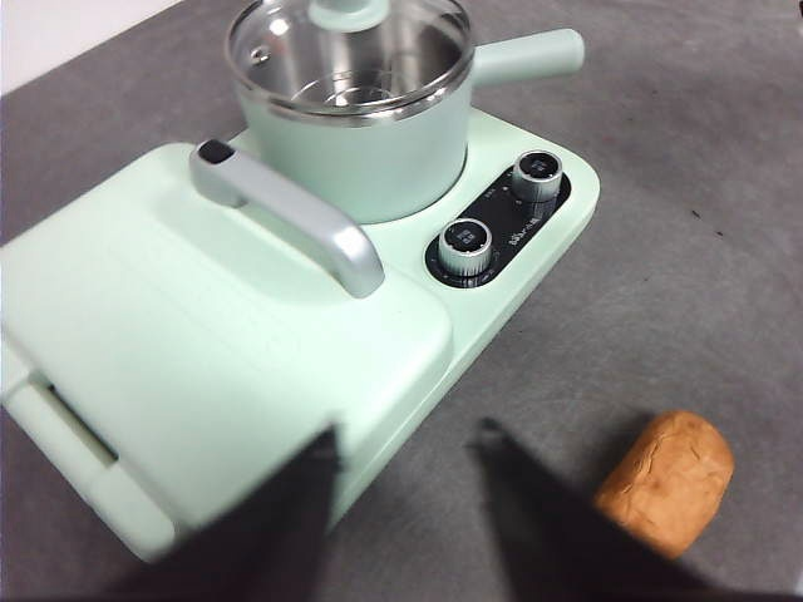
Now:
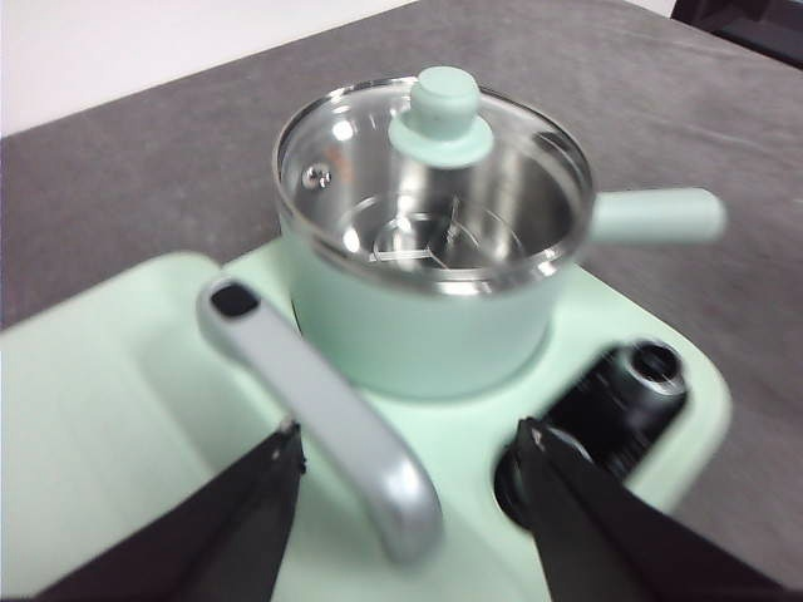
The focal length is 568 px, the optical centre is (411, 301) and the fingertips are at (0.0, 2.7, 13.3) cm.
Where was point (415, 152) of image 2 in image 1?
[331, 24]
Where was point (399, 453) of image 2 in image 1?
[345, 221]
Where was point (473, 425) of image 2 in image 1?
[411, 229]
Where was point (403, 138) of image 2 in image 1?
[320, 16]
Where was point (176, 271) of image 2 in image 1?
[169, 153]
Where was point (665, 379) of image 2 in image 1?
[549, 176]
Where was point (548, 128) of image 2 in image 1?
out of view
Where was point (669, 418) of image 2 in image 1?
[555, 204]
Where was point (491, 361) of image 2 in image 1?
[418, 180]
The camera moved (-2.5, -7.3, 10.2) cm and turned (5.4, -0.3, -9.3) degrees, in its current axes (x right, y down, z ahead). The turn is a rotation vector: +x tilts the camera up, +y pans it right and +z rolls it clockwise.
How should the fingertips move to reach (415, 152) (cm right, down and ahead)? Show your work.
In image 1: (331, 24)
Lens distortion: small
With the camera's turn undone = (331, 24) rotated by (-5.4, 0.3, 9.3) degrees = (377, 79)
Shift in y = 79 - 152 = -73 px
Pixels from centre = 79 - 301 = -222 px
Depth = (focal length · move down - pixels from centre · move ahead) / shift = (568 · (-7.3) - (-222) · 10.2) / (-73) = (-4146.4 - (-2264.4)) / (-73) = -1882 / (-73) = 25.8 cm
Right of the camera = (x - centre x) · depth / focal length = (415 - 411) · 25.8 / 568 = 0.2 cm
Down from the camera = (y - centre y) · depth / focal length = (152 - 301) · 25.8 / 568 = -6.8 cm
Offset = (right, down, depth) - fingertips = (0.2, -6.8, 25.8) - (0.0, 2.7, 13.3) = (0.2, -9.5, 12.5) cm
Is that point where the fingertips would close? no
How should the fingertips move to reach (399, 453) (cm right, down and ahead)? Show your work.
In image 1: (345, 221)
Lens distortion: small
With the camera's turn undone = (345, 221) rotated by (-5.4, 0.3, 9.3) degrees = (358, 266)
Shift in y = 266 - 453 = -187 px
Pixels from centre = 266 - 301 = -35 px
Depth = (focal length · move down - pixels from centre · move ahead) / shift = (568 · (-7.3) - (-35) · 10.2) / (-187) = (-4146.4 - (-357)) / (-187) = -3789.4 / (-187) = 20.3 cm
Right of the camera = (x - centre x) · depth / focal length = (399 - 411) · 20.3 / 568 = -0.4 cm
Down from the camera = (y - centre y) · depth / focal length = (453 - 301) · 20.3 / 568 = 5.4 cm
Offset = (right, down, depth) - fingertips = (-0.4, 5.4, 20.3) - (0.0, 2.7, 13.3) = (-0.4, 2.7, 7.0) cm
Is that point where the fingertips would close? no
